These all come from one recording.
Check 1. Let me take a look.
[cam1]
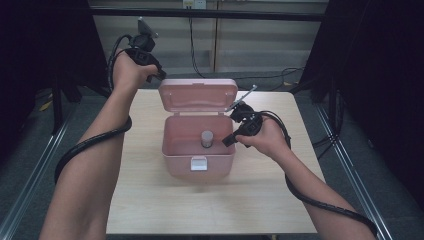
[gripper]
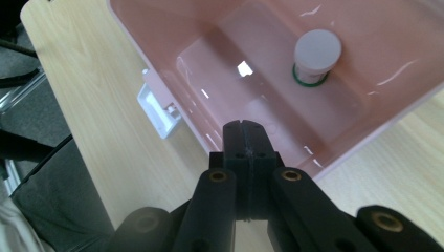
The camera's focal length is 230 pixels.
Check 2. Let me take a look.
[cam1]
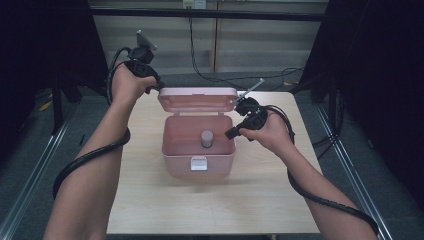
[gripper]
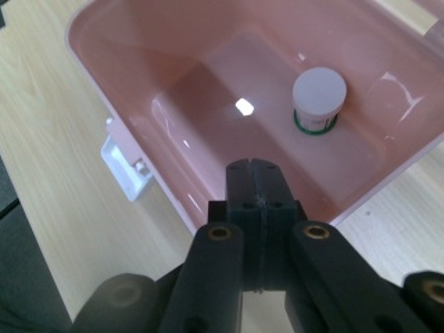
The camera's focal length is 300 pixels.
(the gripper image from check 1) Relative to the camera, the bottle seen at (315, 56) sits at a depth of 20.9 centimeters.
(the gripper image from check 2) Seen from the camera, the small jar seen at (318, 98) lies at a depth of 23.0 centimeters.
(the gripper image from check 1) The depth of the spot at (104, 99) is 32.2 centimeters.
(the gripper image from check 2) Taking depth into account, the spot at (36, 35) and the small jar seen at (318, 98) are 37.7 centimeters apart.
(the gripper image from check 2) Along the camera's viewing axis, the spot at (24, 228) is 40.9 centimeters out.
